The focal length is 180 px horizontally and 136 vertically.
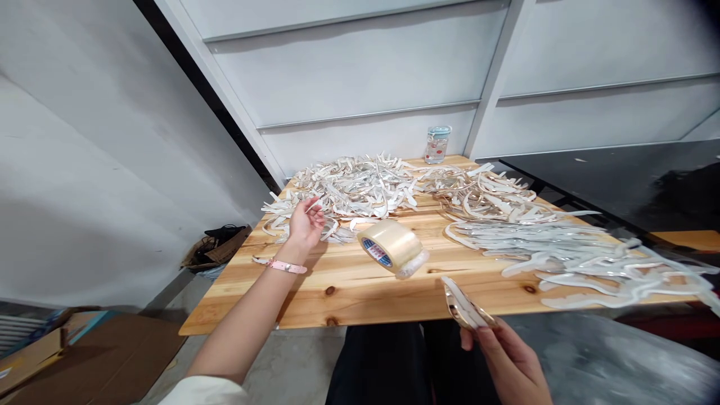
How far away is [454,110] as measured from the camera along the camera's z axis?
693mm

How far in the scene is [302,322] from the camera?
0.890 feet

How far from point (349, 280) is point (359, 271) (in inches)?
1.10

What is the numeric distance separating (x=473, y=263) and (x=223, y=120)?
5.362 feet

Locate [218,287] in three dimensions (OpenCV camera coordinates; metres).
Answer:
(-0.275, 0.216, 0.340)

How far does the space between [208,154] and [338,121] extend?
90.6 cm

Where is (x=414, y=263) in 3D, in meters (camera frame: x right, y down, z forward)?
(0.079, 0.123, 0.270)

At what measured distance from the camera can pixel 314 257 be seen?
382mm

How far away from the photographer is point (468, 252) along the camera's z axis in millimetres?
346

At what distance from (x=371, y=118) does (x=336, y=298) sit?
0.797m

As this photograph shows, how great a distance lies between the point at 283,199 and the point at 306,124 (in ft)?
1.409

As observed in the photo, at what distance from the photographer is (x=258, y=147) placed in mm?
711

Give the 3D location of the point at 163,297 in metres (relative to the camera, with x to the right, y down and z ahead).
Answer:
(-1.224, 0.779, 1.097)

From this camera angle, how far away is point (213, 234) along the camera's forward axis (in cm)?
123.7

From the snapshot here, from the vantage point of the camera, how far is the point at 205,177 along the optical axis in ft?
3.654

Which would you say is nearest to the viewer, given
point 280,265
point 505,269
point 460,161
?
point 280,265

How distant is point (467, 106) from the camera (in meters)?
0.676

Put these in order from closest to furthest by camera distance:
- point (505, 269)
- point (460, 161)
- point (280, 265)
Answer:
point (280, 265), point (505, 269), point (460, 161)

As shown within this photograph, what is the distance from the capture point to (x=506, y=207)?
0.386 m

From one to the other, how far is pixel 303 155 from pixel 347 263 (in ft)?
2.240

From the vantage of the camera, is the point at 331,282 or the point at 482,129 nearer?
the point at 331,282

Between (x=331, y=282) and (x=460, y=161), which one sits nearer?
(x=331, y=282)

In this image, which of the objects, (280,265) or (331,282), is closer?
(280,265)
